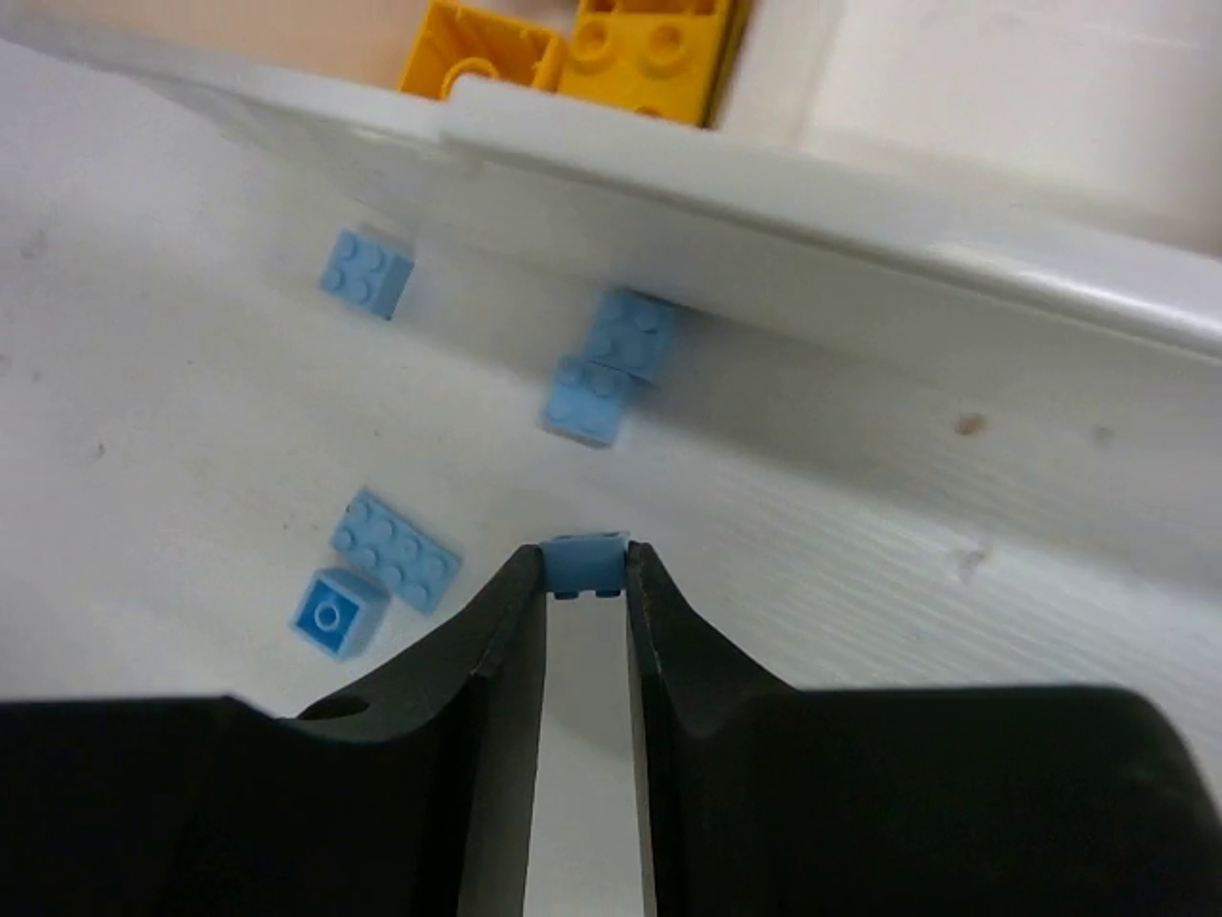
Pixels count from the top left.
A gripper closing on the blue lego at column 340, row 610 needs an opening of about 1.8 centimetres.
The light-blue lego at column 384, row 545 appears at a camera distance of 18.0 centimetres.
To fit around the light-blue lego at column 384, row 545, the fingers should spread 1.5 centimetres.
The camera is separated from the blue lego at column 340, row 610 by 17.3 centimetres.
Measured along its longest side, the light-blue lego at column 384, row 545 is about 3.1 centimetres.
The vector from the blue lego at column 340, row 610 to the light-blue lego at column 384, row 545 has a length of 1.8 centimetres.
